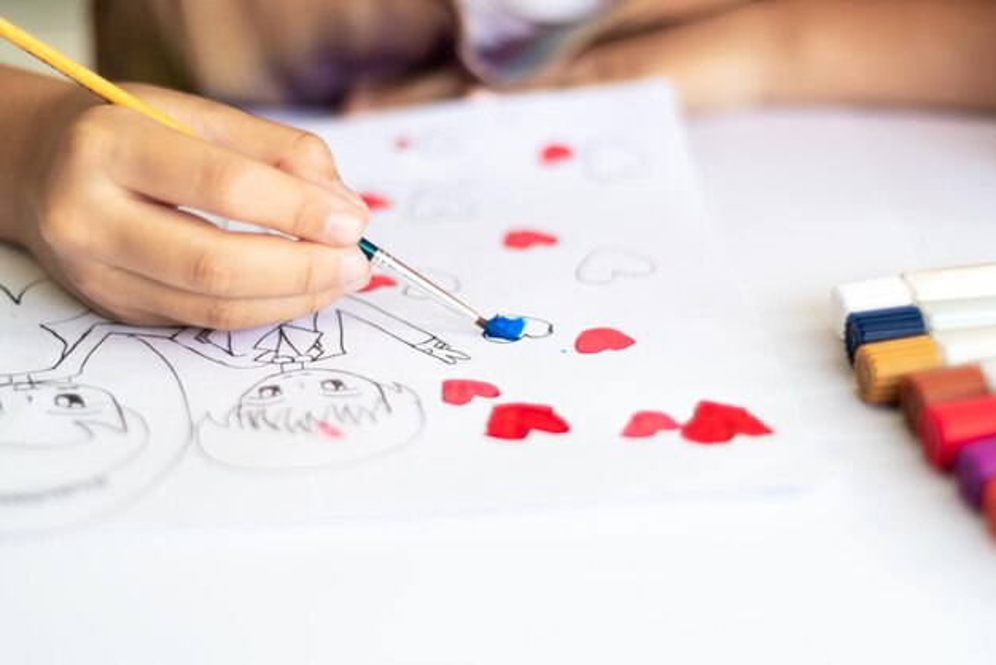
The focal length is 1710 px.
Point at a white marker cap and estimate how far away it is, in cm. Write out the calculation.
Pixel: (867, 298)
Endpoints: (831, 309), (907, 287)
Size in pixels = √((907 - 831)² + (309 - 287)²) = 79 px
Physical size ≈ 1.9 cm
Depth = focal length · physical size / size in pixels = 1710 · 1.9 / 79 = 41.1 cm
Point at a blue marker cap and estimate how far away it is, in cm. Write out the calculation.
Pixel: (882, 326)
Endpoints: (844, 336), (922, 315)
Size in pixels = √((922 - 844)² + (336 - 315)²) = 81 px
Physical size ≈ 1.9 cm
Depth = focal length · physical size / size in pixels = 1710 · 1.9 / 81 = 40.1 cm
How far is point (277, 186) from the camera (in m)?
0.400
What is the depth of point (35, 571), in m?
0.362
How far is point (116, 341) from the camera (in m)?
0.431
